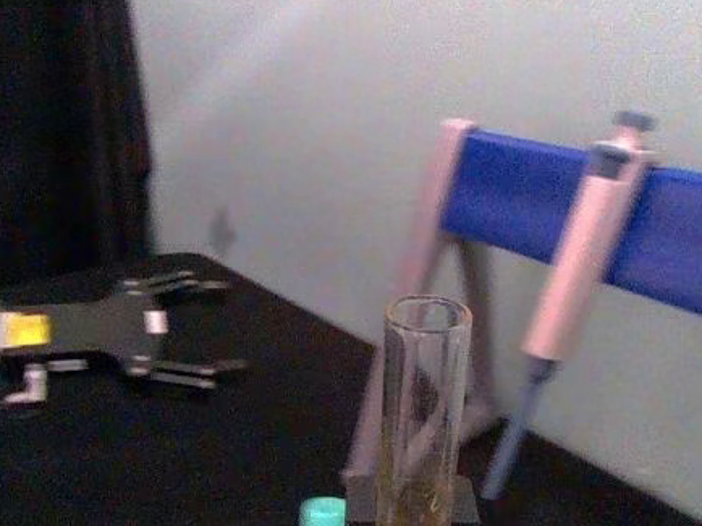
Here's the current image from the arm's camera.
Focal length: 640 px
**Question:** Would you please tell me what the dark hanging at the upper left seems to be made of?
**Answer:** Dark fabric

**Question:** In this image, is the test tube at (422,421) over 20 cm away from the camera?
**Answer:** Nope

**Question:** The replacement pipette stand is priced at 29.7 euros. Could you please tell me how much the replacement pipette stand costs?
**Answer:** The replacement pipette stand costs 29.7 euros.

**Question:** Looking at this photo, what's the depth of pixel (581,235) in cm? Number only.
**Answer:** 32.9

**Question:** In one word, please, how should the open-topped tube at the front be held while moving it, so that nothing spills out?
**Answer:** Upright

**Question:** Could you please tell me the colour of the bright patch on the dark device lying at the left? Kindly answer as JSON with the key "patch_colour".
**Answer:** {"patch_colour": "yellow"}

